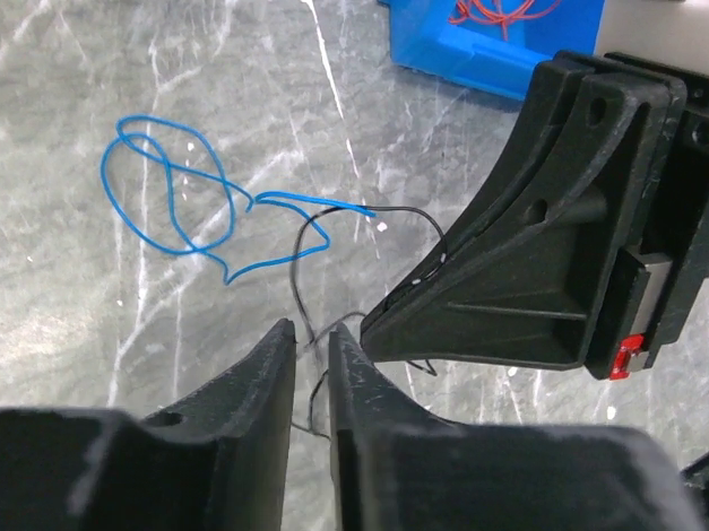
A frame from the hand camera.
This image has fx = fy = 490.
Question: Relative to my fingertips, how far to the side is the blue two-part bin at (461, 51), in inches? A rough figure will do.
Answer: 3 inches to the right.

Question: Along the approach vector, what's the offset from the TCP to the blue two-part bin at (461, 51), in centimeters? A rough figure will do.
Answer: Around 21 centimeters.

